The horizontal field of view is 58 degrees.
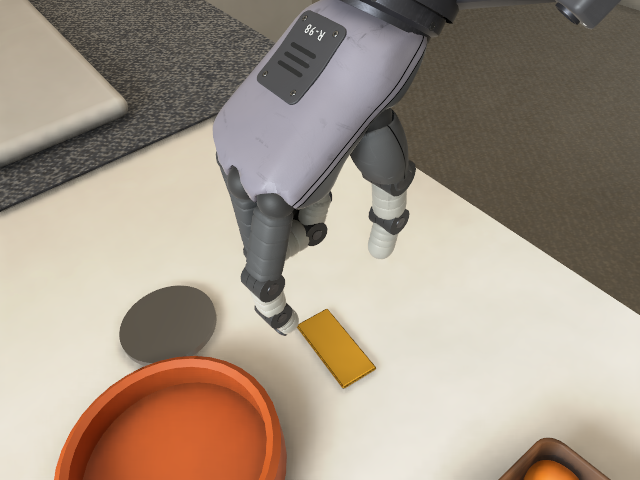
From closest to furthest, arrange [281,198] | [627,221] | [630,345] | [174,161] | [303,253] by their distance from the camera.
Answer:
[281,198], [630,345], [303,253], [174,161], [627,221]

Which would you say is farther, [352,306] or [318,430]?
[352,306]

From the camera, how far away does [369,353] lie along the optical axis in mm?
377

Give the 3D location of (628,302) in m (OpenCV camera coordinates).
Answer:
(0.685, 0.139, 1.278)

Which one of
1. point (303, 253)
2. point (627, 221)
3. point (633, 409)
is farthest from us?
point (627, 221)

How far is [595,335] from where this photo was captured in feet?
1.213

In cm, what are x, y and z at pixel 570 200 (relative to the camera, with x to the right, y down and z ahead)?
(66.5, -10.5, 152.9)

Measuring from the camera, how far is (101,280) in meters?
0.450

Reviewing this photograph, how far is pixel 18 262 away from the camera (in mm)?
474

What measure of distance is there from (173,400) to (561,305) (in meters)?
0.263

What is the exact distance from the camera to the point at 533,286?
1.322 ft

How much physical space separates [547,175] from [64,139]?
53.67 inches

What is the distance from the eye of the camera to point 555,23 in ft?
7.357

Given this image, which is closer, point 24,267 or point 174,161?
point 24,267

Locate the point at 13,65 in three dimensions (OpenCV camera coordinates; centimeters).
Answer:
(-36.1, -20.5, 67.8)

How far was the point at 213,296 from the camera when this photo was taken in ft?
1.399

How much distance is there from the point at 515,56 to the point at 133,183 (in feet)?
6.211

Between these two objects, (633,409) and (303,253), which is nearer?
(633,409)

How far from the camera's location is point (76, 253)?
47.5 centimetres

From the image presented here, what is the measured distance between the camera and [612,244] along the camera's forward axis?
1404 millimetres

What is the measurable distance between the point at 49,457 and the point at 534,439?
0.286 meters

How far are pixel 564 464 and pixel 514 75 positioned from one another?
6.311 feet

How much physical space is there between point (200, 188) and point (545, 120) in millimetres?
1546
